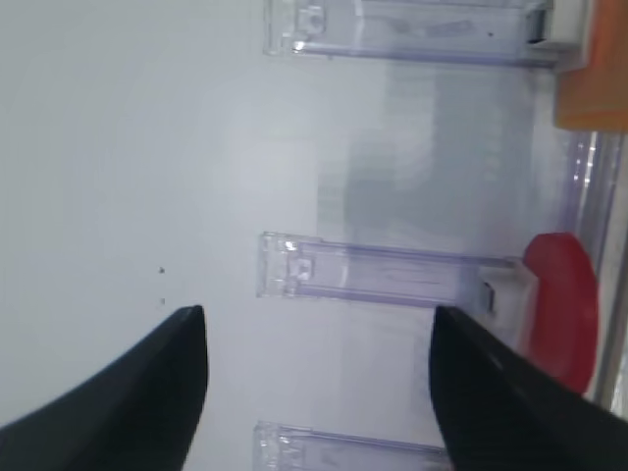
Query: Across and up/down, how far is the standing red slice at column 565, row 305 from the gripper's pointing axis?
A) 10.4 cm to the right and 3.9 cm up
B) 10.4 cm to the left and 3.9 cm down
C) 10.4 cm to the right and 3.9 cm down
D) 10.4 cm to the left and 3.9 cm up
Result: C)
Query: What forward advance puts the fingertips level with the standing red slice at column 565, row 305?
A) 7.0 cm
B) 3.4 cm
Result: A)
